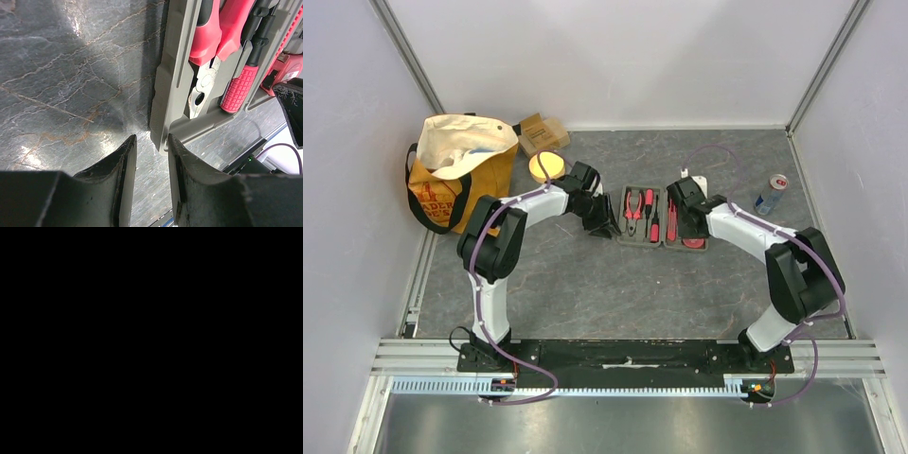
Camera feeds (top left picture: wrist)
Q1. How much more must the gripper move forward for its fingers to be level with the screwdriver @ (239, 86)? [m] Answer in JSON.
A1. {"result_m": 0.054}

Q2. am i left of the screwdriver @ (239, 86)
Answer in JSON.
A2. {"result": true}

